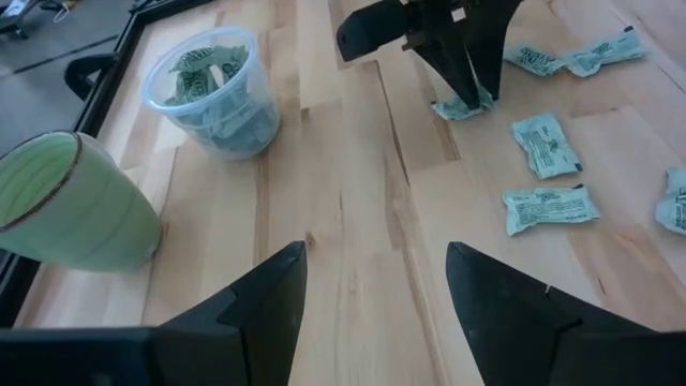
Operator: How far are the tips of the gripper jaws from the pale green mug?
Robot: Approximately 223 mm
